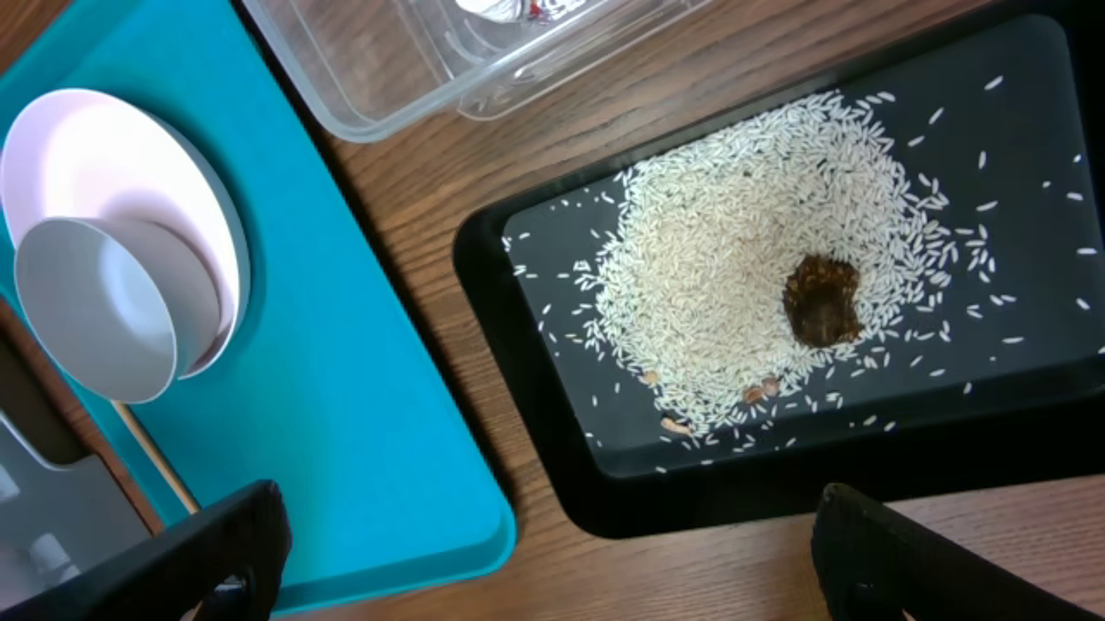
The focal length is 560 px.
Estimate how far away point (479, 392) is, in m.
0.34
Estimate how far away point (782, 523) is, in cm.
31.2
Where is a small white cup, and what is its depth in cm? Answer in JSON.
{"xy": [113, 282], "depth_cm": 38.1}
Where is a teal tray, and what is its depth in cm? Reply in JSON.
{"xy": [320, 413], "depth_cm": 38.0}
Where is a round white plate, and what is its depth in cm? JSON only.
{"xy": [97, 163], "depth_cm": 35.4}
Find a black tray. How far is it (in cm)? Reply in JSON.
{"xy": [1007, 437], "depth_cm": 25.5}
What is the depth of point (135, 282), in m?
0.38
